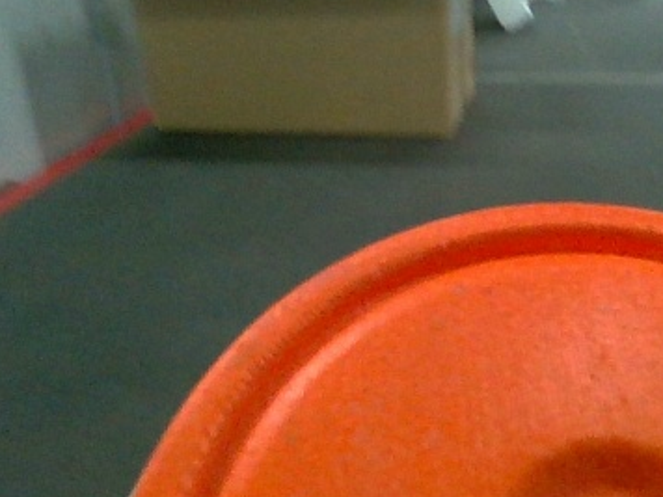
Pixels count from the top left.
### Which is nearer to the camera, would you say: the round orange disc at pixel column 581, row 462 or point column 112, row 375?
The round orange disc at pixel column 581, row 462 sits closer.

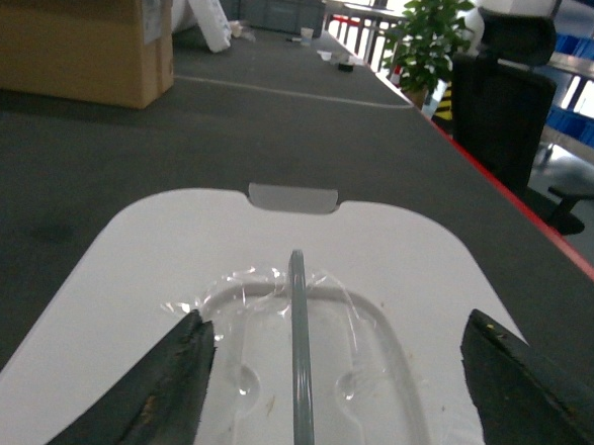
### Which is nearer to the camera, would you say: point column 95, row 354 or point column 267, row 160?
Point column 95, row 354 sits closer.

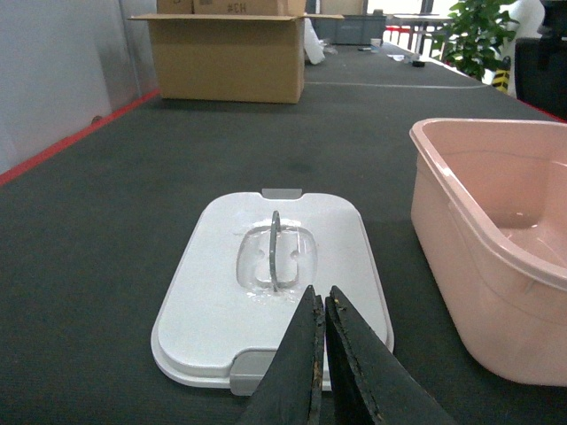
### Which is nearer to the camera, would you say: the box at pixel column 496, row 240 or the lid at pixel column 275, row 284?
The box sits closer.

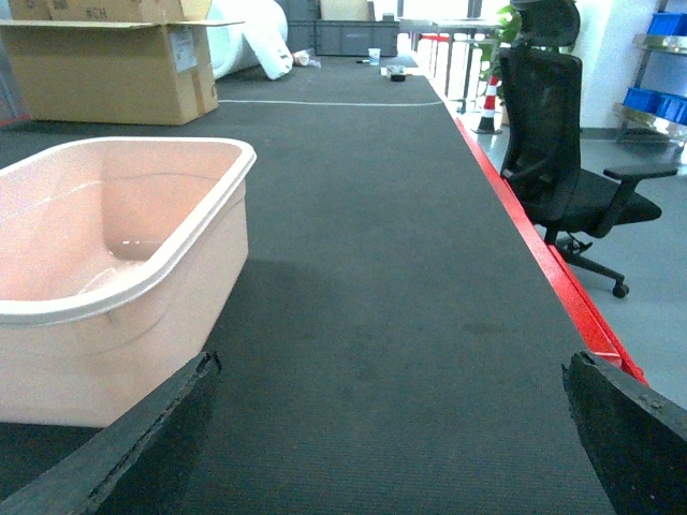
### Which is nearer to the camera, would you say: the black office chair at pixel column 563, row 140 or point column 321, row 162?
Point column 321, row 162 sits closer.

